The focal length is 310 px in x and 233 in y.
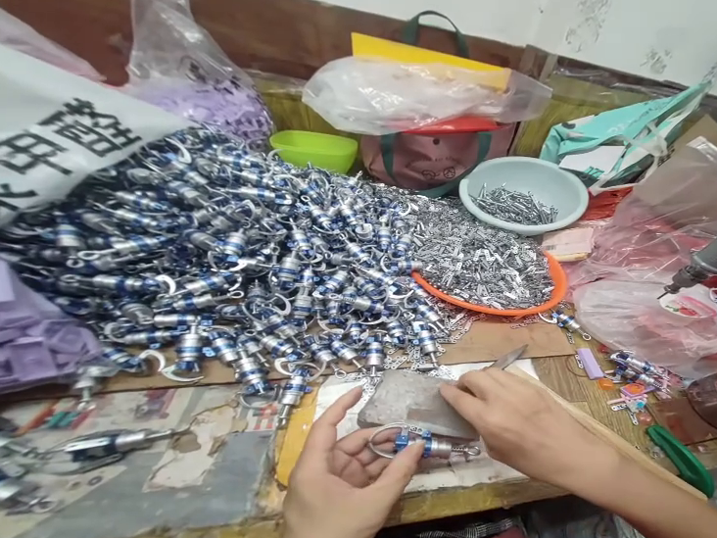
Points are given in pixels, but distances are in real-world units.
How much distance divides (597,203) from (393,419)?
554mm

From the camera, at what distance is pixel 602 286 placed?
1.210 feet

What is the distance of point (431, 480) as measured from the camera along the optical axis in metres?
0.24

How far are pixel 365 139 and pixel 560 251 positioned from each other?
0.45 m

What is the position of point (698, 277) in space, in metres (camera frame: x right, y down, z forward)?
(0.299, 0.004, 0.199)

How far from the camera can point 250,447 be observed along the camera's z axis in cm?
30.0

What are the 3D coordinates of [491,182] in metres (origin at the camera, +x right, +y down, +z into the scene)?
(0.259, -0.226, 0.593)

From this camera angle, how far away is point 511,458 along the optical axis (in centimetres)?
17.0

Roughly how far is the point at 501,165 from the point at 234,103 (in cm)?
46.3

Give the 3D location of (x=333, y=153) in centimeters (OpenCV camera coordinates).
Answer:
(-3.2, -29.1, 70.1)

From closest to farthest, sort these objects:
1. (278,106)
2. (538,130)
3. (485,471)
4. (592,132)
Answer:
(485,471), (592,132), (538,130), (278,106)

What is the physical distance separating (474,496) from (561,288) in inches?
13.99

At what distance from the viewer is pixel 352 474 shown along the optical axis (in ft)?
0.70

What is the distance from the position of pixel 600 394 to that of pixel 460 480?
0.21m

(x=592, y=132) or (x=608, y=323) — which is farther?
(x=592, y=132)

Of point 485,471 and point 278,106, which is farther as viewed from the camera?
point 278,106

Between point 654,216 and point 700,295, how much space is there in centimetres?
16.4

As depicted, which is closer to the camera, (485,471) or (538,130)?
(485,471)

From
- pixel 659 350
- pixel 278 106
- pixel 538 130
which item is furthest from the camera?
pixel 278 106

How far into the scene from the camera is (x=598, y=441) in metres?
0.15

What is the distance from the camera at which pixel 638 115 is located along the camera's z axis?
47.1cm

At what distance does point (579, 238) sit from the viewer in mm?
440

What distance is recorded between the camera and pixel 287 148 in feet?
2.37
